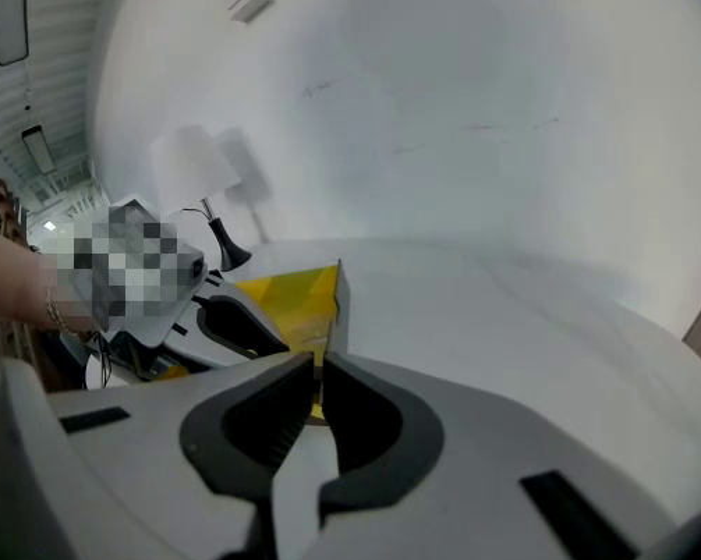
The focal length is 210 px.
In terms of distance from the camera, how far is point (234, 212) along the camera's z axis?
587 millimetres

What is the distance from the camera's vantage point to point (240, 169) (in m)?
0.471

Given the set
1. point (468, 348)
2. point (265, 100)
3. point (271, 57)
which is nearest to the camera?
point (468, 348)

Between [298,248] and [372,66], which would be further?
[298,248]

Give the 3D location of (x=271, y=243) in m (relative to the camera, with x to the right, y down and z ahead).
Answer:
(-0.237, -0.107, 0.588)

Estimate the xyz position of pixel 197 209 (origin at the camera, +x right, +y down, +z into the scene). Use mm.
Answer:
(-620, -272, 682)

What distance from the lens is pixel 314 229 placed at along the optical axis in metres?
0.504

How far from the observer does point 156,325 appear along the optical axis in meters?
0.115

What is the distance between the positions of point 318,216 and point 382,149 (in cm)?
21.5

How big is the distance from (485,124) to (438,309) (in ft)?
0.926

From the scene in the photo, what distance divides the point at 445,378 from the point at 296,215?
0.461 metres

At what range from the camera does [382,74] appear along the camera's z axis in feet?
0.793

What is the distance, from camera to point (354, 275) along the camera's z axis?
14.01 inches

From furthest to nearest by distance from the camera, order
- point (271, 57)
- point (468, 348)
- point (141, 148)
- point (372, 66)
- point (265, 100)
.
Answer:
1. point (141, 148)
2. point (265, 100)
3. point (271, 57)
4. point (372, 66)
5. point (468, 348)

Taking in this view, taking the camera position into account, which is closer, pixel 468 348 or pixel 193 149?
pixel 468 348

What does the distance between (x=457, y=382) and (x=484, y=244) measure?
282 mm

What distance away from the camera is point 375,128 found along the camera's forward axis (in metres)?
0.307

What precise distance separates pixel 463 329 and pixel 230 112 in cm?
64.6

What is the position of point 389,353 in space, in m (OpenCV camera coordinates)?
(0.043, 0.079, 0.226)

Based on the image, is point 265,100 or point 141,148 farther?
point 141,148

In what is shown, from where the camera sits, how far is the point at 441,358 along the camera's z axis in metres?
0.205

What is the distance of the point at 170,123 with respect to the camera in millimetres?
450

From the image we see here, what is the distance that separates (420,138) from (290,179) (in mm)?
295
